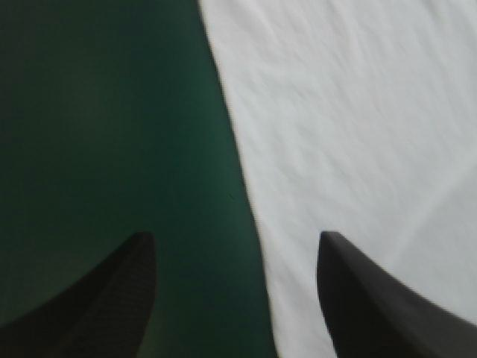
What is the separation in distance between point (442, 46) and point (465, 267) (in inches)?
6.49

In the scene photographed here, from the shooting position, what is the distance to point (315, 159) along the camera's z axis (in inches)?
10.54

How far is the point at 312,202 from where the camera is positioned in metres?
0.262

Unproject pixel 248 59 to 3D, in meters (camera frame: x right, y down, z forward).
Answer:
(0.011, -0.077, 0.283)

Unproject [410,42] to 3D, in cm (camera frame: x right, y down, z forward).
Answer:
(13.5, -9.1, 28.9)

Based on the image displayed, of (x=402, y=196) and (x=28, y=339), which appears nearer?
(x=28, y=339)

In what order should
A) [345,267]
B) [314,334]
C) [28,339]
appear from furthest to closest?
1. [314,334]
2. [345,267]
3. [28,339]

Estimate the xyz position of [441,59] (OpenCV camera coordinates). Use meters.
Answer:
(0.157, -0.077, 0.284)

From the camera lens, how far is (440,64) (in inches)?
11.15

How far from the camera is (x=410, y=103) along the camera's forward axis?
0.278 metres

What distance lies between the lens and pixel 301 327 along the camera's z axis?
0.793ft

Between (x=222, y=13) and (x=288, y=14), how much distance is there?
5.2 cm

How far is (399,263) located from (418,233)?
24mm

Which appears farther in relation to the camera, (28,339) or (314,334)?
(314,334)

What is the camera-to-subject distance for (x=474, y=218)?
0.254m

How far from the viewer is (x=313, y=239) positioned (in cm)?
25.5

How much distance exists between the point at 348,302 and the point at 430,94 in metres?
0.236

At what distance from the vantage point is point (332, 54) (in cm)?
28.4

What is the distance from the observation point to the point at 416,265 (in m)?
0.248

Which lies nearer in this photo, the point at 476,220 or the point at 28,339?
the point at 28,339

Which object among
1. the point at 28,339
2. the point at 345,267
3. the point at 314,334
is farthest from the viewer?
the point at 314,334

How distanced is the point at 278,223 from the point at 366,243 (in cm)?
6.2

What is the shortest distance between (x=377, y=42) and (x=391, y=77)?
30mm
